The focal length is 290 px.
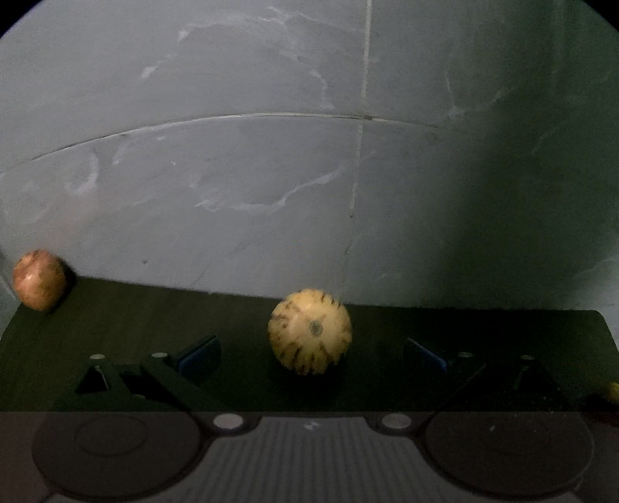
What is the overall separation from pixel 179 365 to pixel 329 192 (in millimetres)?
127

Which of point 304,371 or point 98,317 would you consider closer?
point 304,371

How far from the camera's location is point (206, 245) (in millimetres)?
206

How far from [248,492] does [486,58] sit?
19.1 cm

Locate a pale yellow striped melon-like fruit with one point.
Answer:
(310,332)

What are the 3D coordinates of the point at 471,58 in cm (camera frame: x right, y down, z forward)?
(8.2, -10.9, 10.3)

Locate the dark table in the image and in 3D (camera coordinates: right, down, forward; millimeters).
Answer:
[484, 329], at (146, 53, 211)

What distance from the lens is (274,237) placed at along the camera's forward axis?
0.20 m

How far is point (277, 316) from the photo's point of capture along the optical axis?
163 millimetres

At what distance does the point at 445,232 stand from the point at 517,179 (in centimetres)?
6.4

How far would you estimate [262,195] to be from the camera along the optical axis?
0.17 metres

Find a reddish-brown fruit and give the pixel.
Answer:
(38, 285)

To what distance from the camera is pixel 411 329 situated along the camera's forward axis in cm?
21.4

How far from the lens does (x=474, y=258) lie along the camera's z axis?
196 millimetres

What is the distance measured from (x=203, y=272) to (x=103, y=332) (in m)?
0.11

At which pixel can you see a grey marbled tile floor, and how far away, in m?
(271, 174), 0.164 m

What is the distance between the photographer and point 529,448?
0.04m

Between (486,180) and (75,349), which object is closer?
(486,180)

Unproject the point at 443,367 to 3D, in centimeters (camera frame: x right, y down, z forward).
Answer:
(5.2, 4.0, 10.2)

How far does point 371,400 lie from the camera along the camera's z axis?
172 millimetres

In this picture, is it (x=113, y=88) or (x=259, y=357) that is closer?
(x=113, y=88)
